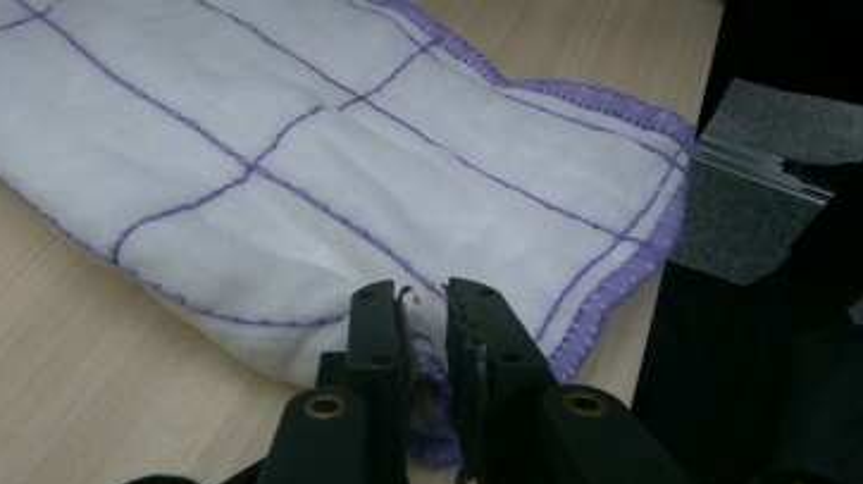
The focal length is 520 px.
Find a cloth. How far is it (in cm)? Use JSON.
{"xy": [282, 151], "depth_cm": 13.5}
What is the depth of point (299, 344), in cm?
9.9
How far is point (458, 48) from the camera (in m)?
0.175
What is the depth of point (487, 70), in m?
0.172
